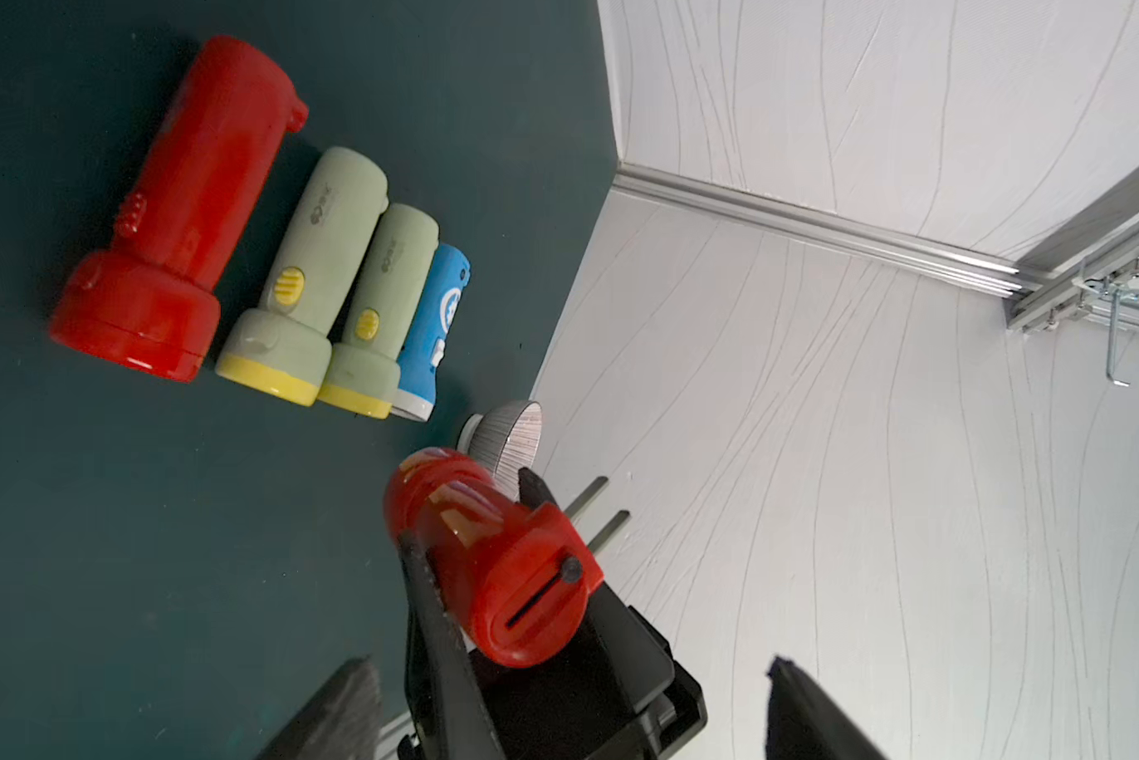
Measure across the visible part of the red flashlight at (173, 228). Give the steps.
Physical size ≈ 11.8 cm
Edges: (117, 362), (251, 47)
Size in pixels = √((251 - 117)² + (362 - 47)²) = 342 px
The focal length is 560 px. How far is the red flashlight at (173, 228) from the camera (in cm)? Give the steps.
Distance = focal length · physical size / size in pixels = 560 · 11.8 / 342 = 19.3 cm
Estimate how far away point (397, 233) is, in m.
0.334
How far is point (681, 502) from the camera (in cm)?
72.8
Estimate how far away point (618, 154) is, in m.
0.807
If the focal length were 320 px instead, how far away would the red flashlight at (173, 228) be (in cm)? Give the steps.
Distance = focal length · physical size / size in pixels = 320 · 11.8 / 342 = 11.0 cm
